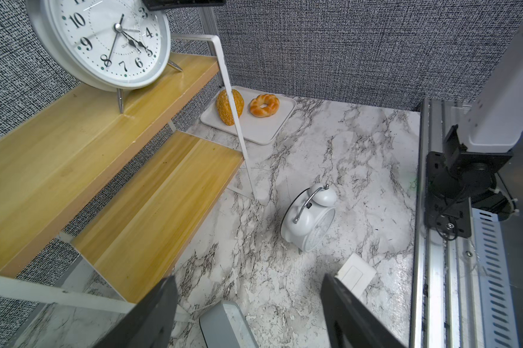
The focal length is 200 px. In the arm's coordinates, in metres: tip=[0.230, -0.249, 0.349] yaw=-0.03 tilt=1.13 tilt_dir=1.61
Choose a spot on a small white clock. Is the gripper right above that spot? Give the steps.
Small white clock: pixel (99, 33)
Going straight down, the gripper lands at: (276, 323)
Gap right in the picture ≈ -0.128 m
Gap up in the picture ≈ 0.193 m
Picture right, in the arm's axes = (cos(yaw), sin(yaw)) = (cos(-0.03), sin(-0.03)) = (1.000, -0.030)
Picture up, in the arm's axes = (-sin(yaw), cos(yaw)) = (0.030, 1.000)
Move = gap right × picture right + gap up × picture up = -0.128 × (1.000, -0.030) + 0.193 × (0.030, 1.000) = (-0.122, 0.197) m
Target = tip + move = (0.230, -0.249) + (-0.122, 0.197) = (0.108, -0.052) m
Distance to move = √((-0.122)² + 0.197²) = 0.232 m
Lined up (within 0.02 m)? 0.232 ≥ 0.02, so no
